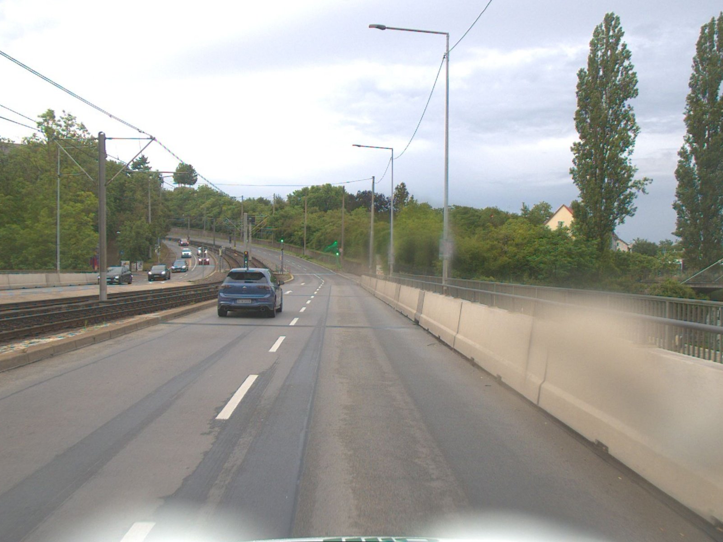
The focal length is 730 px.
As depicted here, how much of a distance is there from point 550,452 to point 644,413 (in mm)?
895

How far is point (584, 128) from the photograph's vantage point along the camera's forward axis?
7666cm

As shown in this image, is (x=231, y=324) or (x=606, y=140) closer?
(x=231, y=324)

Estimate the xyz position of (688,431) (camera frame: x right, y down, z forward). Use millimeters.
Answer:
(2276, 1063, 5146)

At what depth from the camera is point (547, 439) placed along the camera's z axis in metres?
6.94

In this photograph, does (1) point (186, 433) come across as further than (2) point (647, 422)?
Yes

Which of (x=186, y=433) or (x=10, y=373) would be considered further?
(x=10, y=373)

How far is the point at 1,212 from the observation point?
67381mm

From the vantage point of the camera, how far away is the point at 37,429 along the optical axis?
6785 millimetres

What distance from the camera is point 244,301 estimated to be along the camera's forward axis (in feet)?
68.7

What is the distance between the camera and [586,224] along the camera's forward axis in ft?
249

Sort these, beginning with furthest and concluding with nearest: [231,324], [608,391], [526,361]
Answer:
[231,324] → [526,361] → [608,391]

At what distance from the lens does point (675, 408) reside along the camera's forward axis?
540 cm

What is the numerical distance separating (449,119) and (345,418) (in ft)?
78.3

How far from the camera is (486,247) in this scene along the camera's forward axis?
2842 inches

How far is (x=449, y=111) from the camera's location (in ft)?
98.3

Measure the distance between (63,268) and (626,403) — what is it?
63.8 m

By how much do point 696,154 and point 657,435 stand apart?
257 feet

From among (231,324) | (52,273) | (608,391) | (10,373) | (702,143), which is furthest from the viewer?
(702,143)

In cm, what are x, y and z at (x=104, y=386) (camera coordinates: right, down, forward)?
(-328, 140, 925)

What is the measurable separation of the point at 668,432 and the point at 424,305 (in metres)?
15.0

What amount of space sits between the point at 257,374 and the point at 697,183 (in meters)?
76.2

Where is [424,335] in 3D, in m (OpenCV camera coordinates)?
(1.50, 1.46, 17.28)
